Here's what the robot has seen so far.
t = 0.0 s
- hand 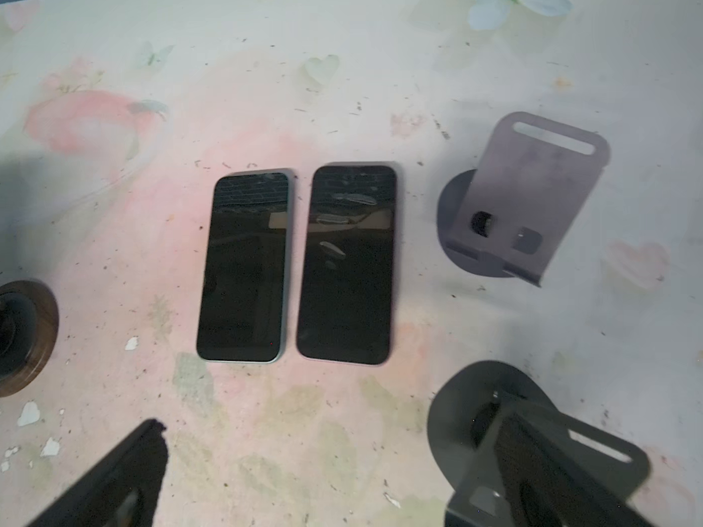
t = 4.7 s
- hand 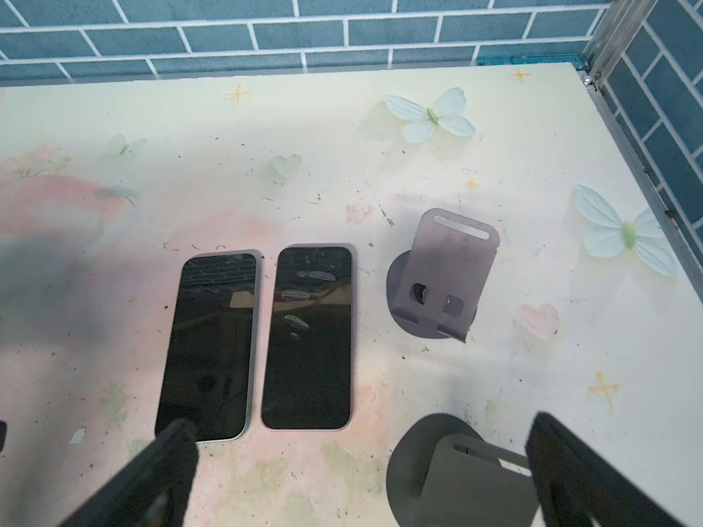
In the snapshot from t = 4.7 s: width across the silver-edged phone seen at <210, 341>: 7.1 cm.
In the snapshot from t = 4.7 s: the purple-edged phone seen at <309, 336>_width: 7.1 cm.
